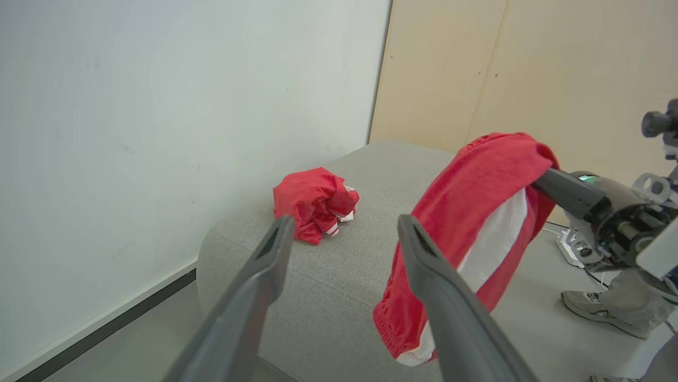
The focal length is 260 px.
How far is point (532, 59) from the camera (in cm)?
105.1
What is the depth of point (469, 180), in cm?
19.9
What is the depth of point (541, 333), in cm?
76.9
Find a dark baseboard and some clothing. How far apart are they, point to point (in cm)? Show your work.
Dark baseboard: pixel (86, 344), depth ≈ 54.3 cm
Clothing: pixel (314, 198), depth ≈ 44.3 cm
Gap across the image ≈ 61.8 cm
Depth gap = 54.3 - 44.3 = 10.0 cm
Total distance = sqrt(gap across the image^2 + depth gap^2) = sqrt(61.8^2 + 10.0^2) = 62.6 cm
